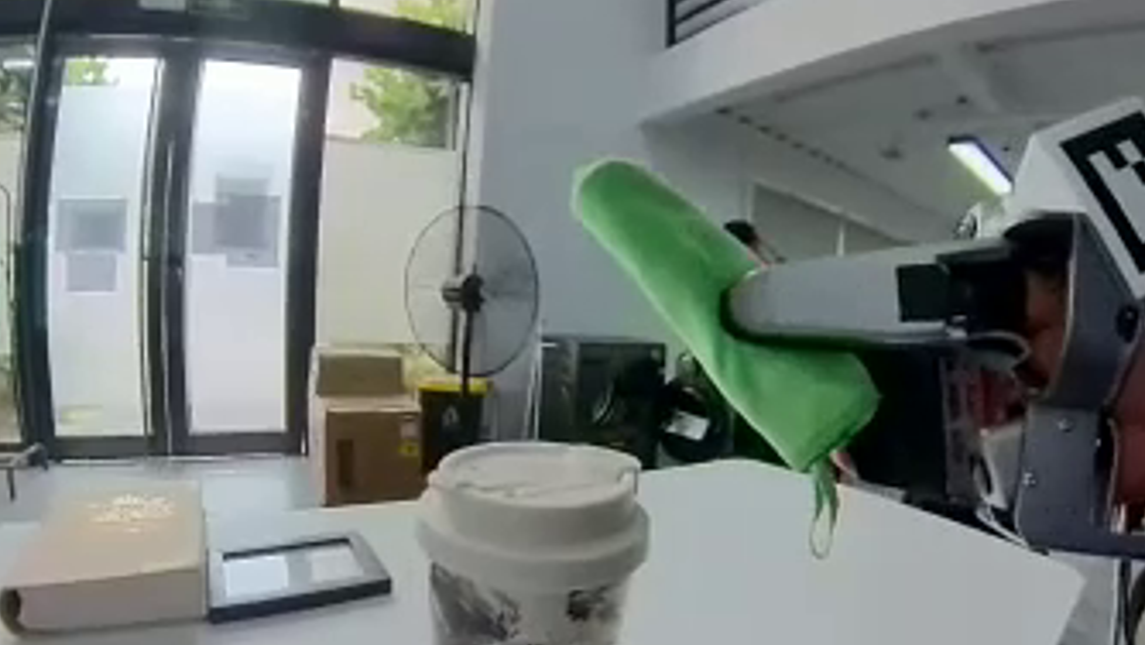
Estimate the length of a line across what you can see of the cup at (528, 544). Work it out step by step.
Real span ≈ 7.8 cm
Endpoints: (427, 549), (646, 539)
Span in the image = sqrt((646 - 427)^2 + (549 - 539)^2) = 219 px
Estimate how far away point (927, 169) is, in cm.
378.6
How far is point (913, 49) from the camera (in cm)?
185.3
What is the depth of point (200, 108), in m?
2.44
